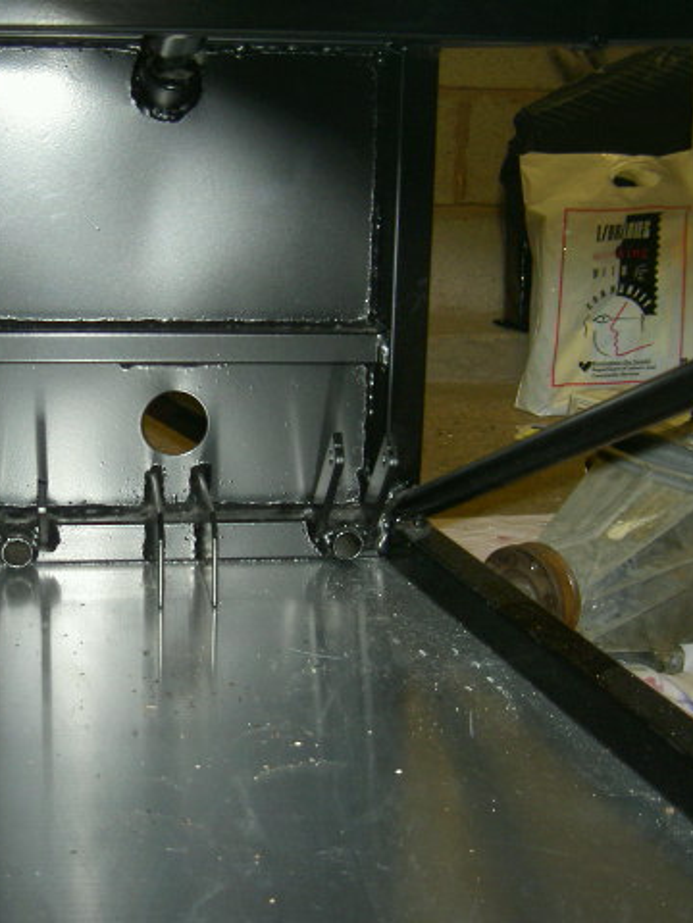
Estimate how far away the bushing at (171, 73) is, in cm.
81.6
